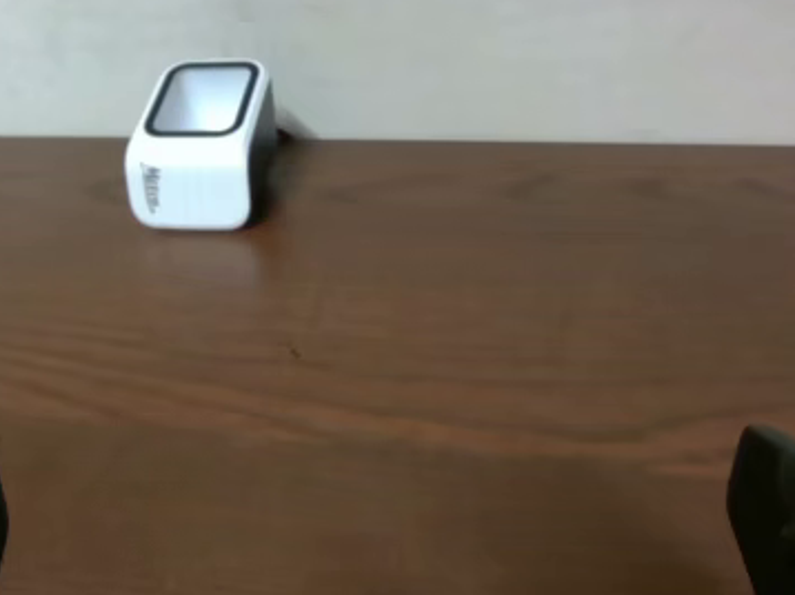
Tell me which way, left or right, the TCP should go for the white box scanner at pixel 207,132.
left
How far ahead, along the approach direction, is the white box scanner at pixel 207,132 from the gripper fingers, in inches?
15.6 in
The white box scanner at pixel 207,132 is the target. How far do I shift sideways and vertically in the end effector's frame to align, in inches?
3.9 in left; 2.5 in down
